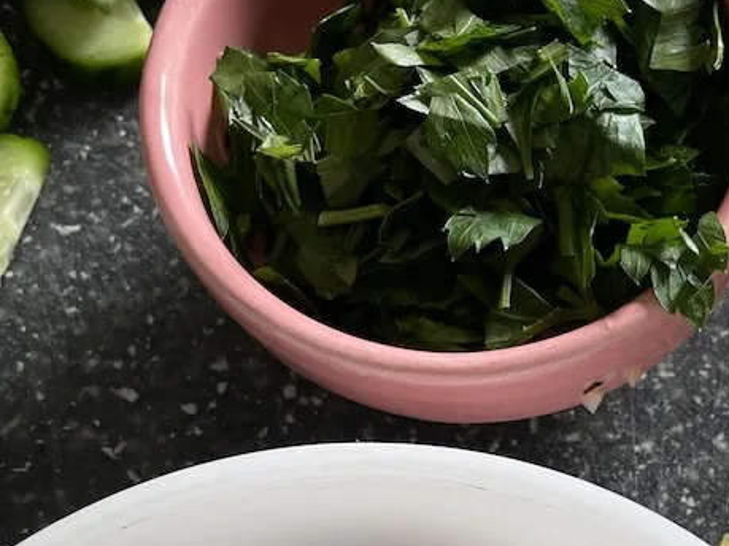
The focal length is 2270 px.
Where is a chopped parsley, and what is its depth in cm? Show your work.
Pixel: (486, 116)
Edges: (226, 237), (718, 5)
Size in pixels = sqrt((718 - 226)**2 + (237 - 5)**2) = 544 px
Actual size ~ 7.7 cm
Distance from the camera = focal length * actual size / size in pixels = 2270 * 7.7 / 544 = 32.1 cm
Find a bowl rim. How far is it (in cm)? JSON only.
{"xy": [383, 353], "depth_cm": 30.9}
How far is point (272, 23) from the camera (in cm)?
34.1
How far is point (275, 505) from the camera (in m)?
0.32
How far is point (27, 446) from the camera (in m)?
0.35
